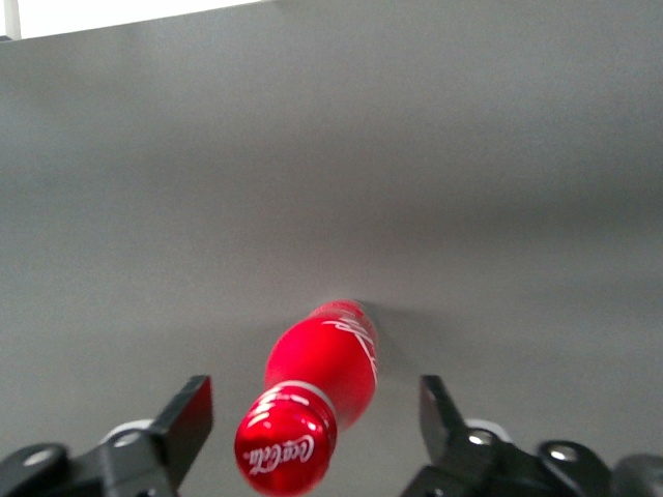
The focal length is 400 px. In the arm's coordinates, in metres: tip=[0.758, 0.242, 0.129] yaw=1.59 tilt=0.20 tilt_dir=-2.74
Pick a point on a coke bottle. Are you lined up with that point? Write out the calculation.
Coke bottle: pixel (319, 376)
Going straight down, the gripper lands at: (311, 386)
Gap right in the picture ~ 0.005 m
Gap up in the picture ~ 0.009 m
Picture right, in the arm's axes = (cos(yaw), sin(yaw)) = (cos(1.59), sin(1.59)) = (-0.019, 1.000)
Picture up, in the arm's axes = (-sin(yaw), cos(yaw)) = (-1.000, -0.019)
Move = gap right * picture right + gap up * picture up = 0.005 * (-0.019, 1.000) + 0.009 * (-1.000, -0.019) = (-0.009, 0.005) m
Target = tip + move = (0.758, 0.242) + (-0.009, 0.005) = (0.749, 0.247) m
Length of the move = sqrt((-0.009)**2 + 0.005**2) = 0.010 m
Lined up (within 0.02 m)? 0.010 < 0.02, so yes
